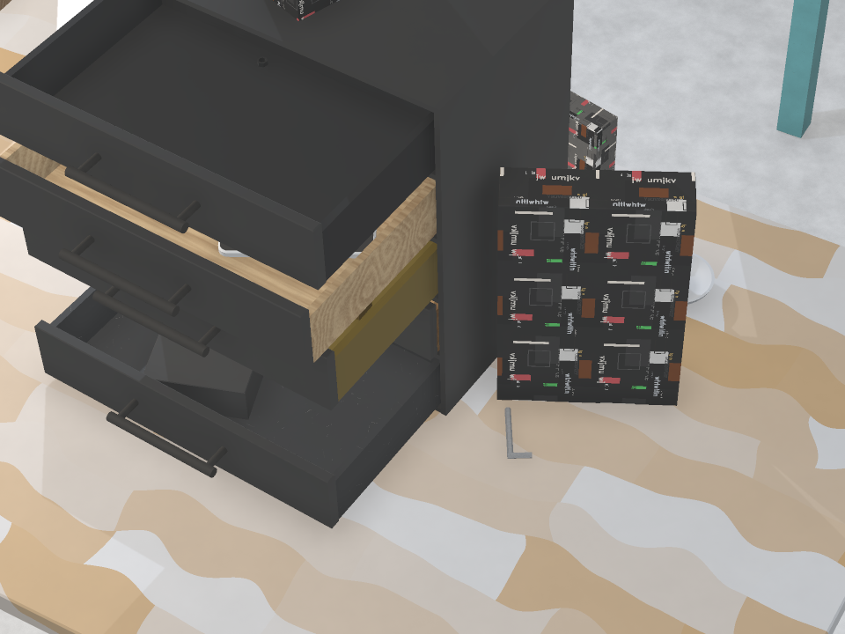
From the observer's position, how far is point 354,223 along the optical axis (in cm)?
186.3

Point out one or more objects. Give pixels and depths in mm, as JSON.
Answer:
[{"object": "box", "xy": [593, 283], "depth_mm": 2076}]

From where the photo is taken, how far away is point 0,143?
2.506 meters

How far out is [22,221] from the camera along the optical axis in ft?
6.651

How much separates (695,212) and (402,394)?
39.7 centimetres

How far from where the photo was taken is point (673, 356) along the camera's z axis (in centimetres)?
214.6

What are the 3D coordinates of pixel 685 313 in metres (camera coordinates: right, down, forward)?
(0.263, -0.004, 2.098)

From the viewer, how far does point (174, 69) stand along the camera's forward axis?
81.13 inches

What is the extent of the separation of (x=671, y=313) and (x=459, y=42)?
1.189ft

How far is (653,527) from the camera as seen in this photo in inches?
82.50

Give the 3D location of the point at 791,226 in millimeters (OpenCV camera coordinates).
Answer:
(650, -159, 3695)

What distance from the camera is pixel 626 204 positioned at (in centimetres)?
200.2

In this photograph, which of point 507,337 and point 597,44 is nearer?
point 507,337

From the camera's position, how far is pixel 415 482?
214.2 cm

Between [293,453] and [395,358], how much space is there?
0.224 metres

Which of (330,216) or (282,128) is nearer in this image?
(330,216)

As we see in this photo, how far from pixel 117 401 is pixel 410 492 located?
324 millimetres

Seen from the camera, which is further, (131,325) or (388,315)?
(131,325)
